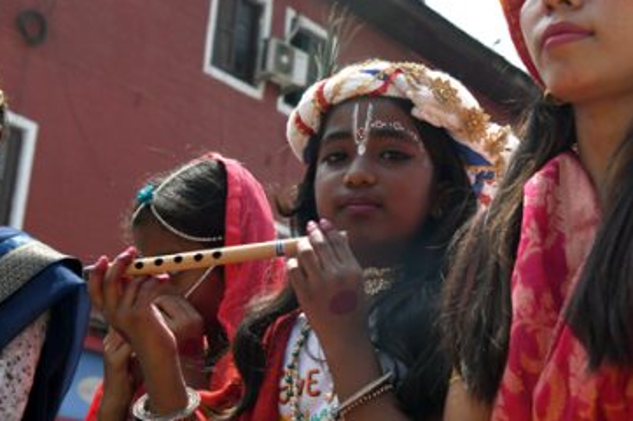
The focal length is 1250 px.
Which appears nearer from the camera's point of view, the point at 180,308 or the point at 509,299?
the point at 509,299

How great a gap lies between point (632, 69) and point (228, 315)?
1650mm

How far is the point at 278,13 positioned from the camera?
16512 millimetres

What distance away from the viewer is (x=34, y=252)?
121 inches

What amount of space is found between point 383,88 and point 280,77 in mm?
12888

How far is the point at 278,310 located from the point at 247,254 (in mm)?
449

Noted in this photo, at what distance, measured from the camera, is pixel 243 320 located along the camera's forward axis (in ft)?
10.0

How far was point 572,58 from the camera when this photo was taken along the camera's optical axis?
2.04 metres

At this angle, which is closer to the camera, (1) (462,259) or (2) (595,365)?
(2) (595,365)

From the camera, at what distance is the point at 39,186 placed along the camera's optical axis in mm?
13181

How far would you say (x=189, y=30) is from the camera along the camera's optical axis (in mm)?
15180

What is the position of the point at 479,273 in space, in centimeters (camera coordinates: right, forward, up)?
(29, 219, -11)

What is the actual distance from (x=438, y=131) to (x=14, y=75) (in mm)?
10669

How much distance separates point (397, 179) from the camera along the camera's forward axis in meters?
3.04

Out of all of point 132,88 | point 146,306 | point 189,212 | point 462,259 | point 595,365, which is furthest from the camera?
point 132,88

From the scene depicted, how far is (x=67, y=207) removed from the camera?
13450 millimetres

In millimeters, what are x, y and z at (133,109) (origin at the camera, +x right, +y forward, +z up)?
(-2098, 14348, 1166)

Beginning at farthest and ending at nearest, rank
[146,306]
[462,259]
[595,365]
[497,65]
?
[497,65]
[146,306]
[462,259]
[595,365]

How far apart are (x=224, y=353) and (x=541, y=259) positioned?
5.30 feet

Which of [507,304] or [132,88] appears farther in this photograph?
[132,88]

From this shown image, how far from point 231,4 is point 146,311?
1351 centimetres

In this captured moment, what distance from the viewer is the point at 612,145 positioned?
2135 millimetres

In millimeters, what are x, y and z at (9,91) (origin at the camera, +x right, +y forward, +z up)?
(-3212, 13105, 1247)
